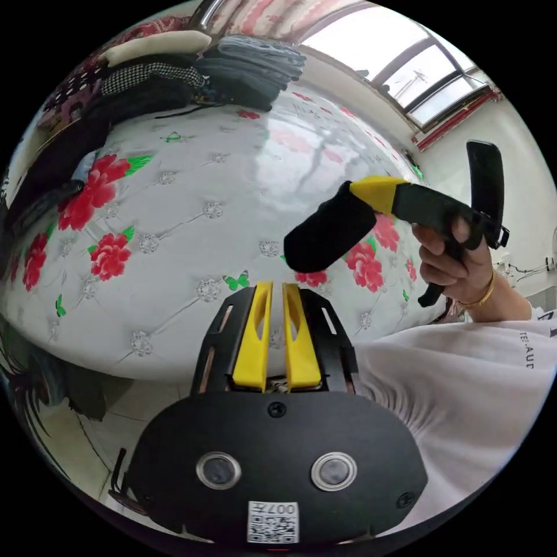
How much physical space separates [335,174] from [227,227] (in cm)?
38.0

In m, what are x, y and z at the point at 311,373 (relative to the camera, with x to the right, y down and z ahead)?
(0.013, 0.039, 0.063)

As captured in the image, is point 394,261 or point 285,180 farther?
point 394,261

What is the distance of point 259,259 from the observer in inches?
10.07

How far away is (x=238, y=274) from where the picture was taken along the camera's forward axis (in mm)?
236

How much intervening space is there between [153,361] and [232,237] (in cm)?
21.3

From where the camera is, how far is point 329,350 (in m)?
0.072

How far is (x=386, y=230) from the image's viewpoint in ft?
1.444

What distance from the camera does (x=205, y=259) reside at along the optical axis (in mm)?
223

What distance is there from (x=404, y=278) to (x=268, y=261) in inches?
17.14

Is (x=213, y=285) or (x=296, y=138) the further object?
(x=296, y=138)

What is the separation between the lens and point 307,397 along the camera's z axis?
1.94 inches

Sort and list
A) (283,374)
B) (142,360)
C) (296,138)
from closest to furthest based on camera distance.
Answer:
(142,360) < (283,374) < (296,138)

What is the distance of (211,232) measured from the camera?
9.30 inches

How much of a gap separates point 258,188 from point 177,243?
18.6 centimetres

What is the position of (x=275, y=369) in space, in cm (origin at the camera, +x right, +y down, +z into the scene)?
(-0.6, 12.9, 22.1)

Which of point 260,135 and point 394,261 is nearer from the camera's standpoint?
point 260,135

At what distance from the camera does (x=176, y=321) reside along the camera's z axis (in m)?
0.183

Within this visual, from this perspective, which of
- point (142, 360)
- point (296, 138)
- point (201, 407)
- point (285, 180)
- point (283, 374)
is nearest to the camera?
point (201, 407)

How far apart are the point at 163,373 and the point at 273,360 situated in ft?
0.505

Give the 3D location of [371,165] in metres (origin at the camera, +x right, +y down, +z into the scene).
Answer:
(0.422, -0.538, 0.570)

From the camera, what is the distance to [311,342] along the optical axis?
7.7 cm

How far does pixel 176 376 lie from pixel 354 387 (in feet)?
0.694
